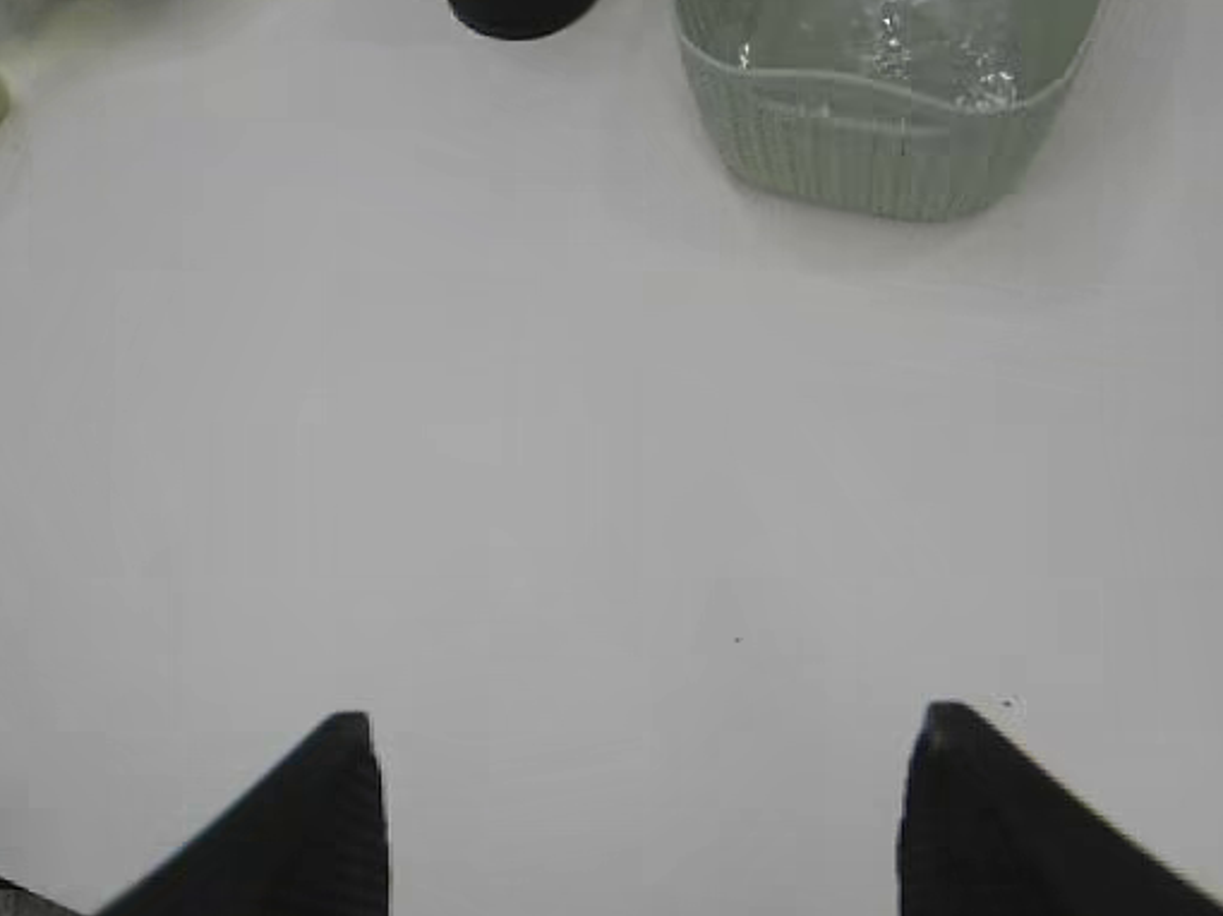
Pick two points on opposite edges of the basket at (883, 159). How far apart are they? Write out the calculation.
Real size ≈ 13.3 cm
Opposite edges: (694, 93), (1063, 93)
Size in the image = 1063 − 694 = 369 px
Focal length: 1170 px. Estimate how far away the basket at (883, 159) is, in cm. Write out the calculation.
Distance = focal length × real size ÷ size in the image = 1170 × 13.3 ÷ 369 = 42.2 cm
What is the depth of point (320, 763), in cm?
10.4
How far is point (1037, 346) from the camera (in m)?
0.469
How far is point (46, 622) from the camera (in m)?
0.477
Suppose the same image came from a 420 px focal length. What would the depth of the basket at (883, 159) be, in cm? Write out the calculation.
Distance = focal length × real size ÷ size in the image = 420 × 13.3 ÷ 369 = 15.1 cm
